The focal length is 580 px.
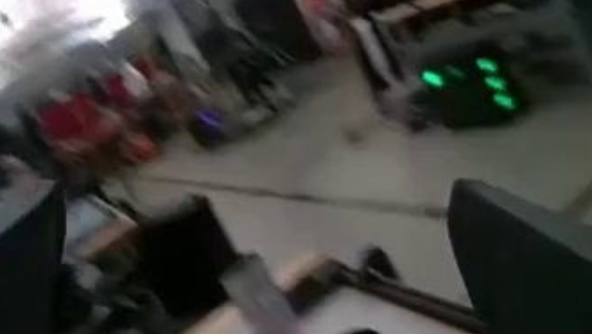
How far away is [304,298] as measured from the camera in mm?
886

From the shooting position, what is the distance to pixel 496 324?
0.108m

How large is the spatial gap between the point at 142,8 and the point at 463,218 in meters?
4.415

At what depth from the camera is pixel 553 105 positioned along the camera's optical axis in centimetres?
308.8

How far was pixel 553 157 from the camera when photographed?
2660 millimetres

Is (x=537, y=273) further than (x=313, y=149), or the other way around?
(x=313, y=149)

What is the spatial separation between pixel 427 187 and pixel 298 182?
98.8cm

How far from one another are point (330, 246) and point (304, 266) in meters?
1.788

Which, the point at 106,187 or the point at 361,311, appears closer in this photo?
the point at 361,311

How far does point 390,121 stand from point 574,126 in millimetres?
1131

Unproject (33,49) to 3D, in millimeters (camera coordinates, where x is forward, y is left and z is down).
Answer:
(4022, 1944, -864)

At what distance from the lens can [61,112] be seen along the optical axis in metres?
4.111

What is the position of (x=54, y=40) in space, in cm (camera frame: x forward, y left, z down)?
(406.7, 179.6, -93.8)

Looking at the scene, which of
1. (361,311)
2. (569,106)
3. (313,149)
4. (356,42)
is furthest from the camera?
(313,149)

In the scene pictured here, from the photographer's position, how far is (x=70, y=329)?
61.3 cm

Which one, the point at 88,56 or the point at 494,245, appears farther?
the point at 88,56

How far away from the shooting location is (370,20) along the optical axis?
3241 mm

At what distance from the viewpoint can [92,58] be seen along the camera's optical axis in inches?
164.20

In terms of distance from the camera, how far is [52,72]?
409.2cm

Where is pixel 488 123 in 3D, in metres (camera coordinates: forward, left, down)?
(3.227, -0.994, -0.240)

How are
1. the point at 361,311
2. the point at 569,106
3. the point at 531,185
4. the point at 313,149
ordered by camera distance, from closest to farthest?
1. the point at 361,311
2. the point at 531,185
3. the point at 569,106
4. the point at 313,149

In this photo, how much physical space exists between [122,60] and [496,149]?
8.818 ft

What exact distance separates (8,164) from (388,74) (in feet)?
8.887
